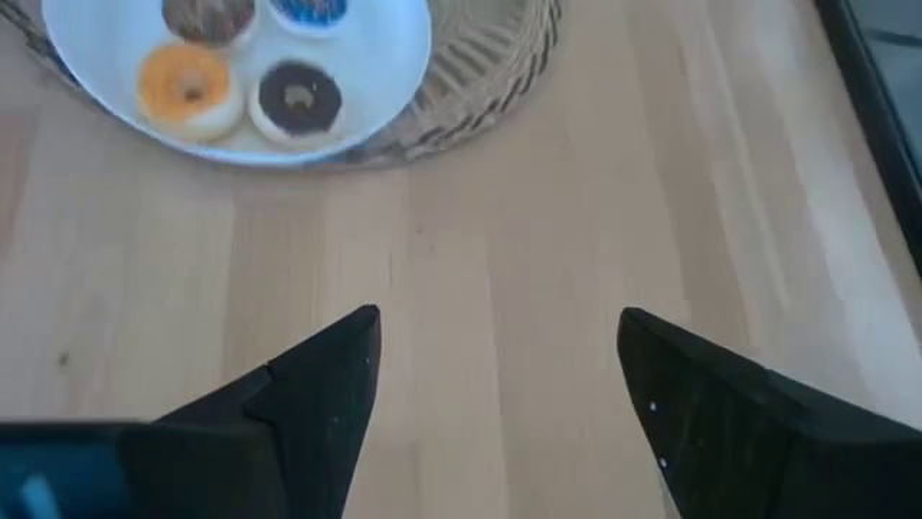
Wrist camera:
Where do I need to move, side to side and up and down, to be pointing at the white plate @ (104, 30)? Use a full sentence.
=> To face the white plate head-on, the hand should translate 7.9 inches to the left and 3.2 inches up.
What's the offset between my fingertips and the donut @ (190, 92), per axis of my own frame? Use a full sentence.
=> The TCP reaches the donut @ (190, 92) after a tool-frame translation of 5.8 inches to the left, 2.0 inches up and 6.0 inches forward.
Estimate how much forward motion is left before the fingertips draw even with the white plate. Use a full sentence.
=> The fingertips would come level with the white plate after a forward move of 7.0 inches.
